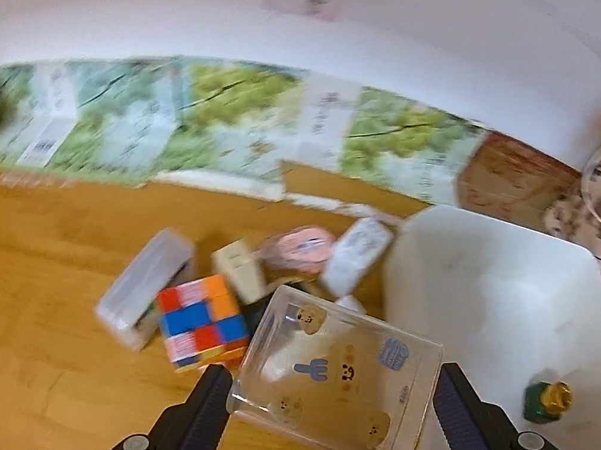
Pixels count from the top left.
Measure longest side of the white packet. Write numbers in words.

eight centimetres

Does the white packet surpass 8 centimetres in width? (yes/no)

no

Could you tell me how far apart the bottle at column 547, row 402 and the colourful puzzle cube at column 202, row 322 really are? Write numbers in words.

thirty-two centimetres

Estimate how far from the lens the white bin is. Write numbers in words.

thirty-seven centimetres

